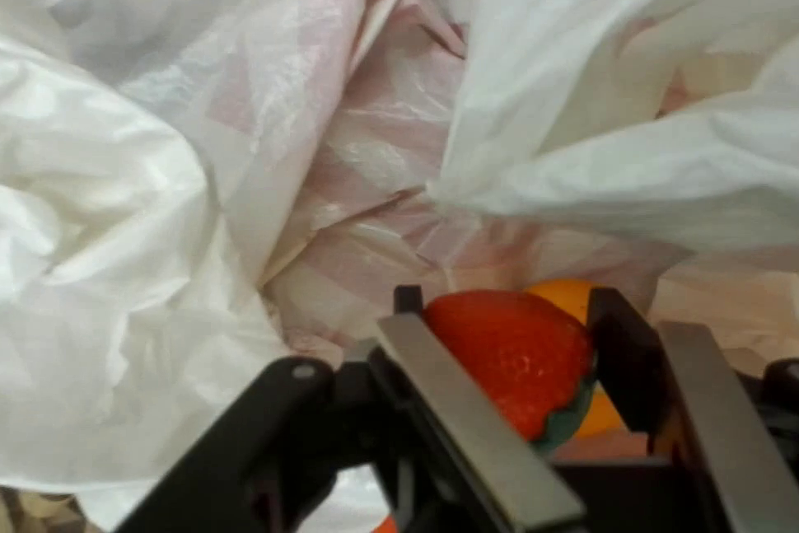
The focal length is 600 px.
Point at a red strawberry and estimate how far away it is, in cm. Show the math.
Location: (517, 342)
Endpoints: (476, 291), (569, 402)
Apparent size = sqrt((569 - 476)^2 + (402 - 291)^2) = 145 px
Real size: about 3.5 cm
Distance from the camera = focal length * real size / apparent size = 600 * 3.5 / 145 = 14.5 cm
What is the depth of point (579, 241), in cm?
30.1
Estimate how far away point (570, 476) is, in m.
0.087
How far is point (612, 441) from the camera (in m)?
0.266
